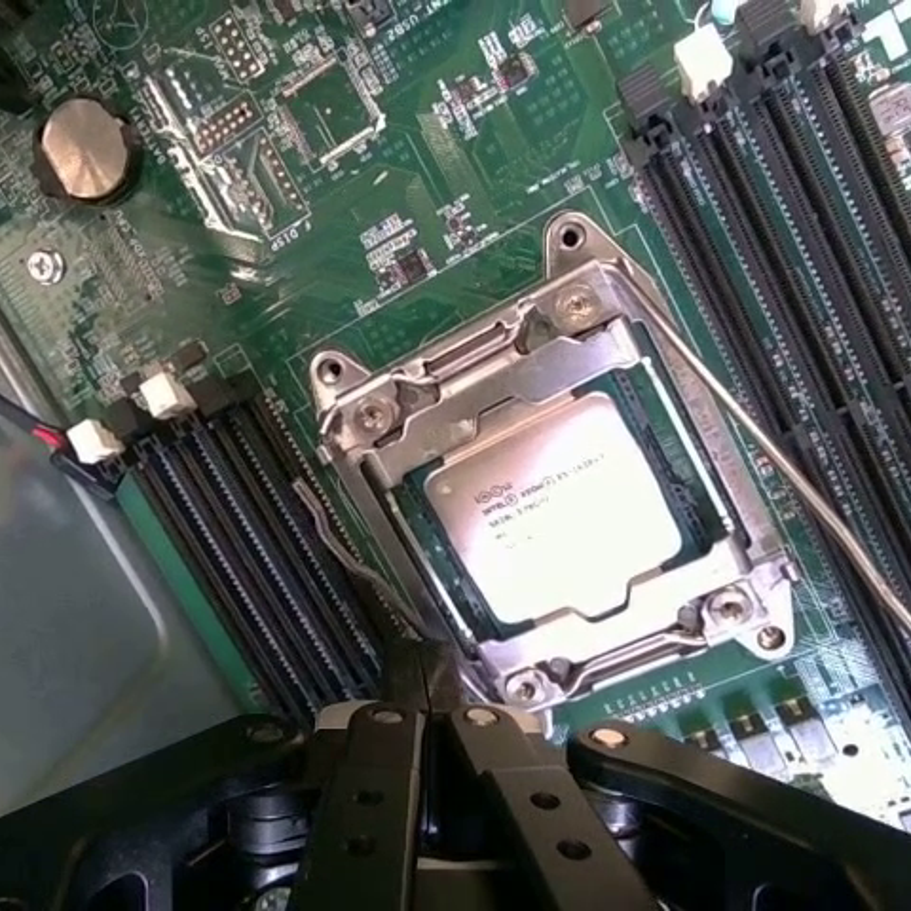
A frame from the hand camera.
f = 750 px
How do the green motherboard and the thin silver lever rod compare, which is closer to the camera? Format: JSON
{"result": "thin silver lever rod"}
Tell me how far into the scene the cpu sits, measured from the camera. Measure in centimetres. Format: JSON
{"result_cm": 15.4}
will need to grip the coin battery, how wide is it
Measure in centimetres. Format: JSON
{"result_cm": 1.9}
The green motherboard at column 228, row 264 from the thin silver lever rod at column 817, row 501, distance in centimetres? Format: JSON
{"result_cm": 12.7}
